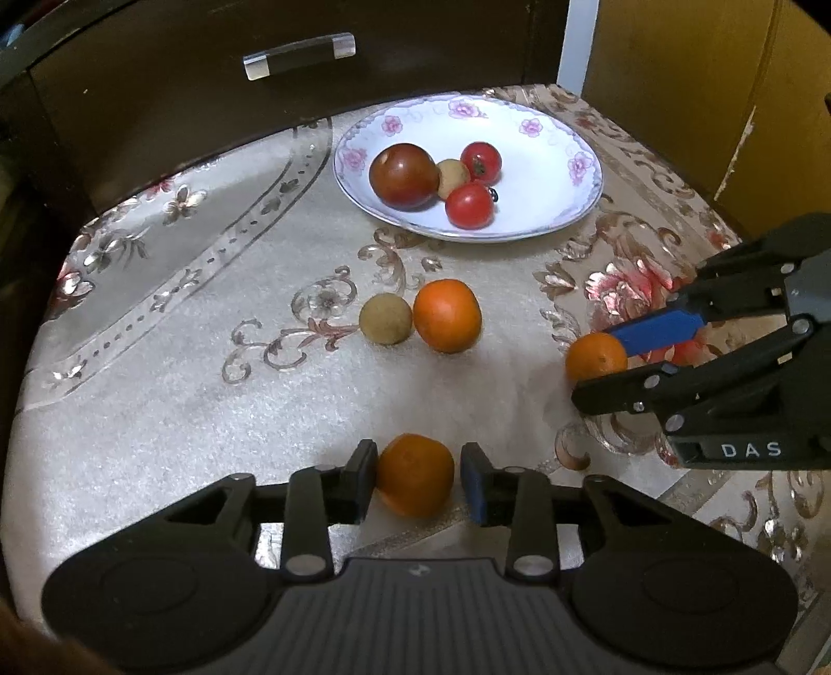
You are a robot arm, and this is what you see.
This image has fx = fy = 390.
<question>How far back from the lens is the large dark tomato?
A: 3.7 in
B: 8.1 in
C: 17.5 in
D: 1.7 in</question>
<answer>B</answer>
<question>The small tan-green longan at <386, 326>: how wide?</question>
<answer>1.0 in</answer>
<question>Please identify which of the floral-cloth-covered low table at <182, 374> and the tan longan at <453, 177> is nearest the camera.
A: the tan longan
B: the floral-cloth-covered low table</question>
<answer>B</answer>
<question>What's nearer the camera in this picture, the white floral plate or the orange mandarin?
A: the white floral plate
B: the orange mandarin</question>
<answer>B</answer>
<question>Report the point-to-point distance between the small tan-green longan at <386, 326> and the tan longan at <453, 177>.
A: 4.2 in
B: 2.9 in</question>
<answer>A</answer>
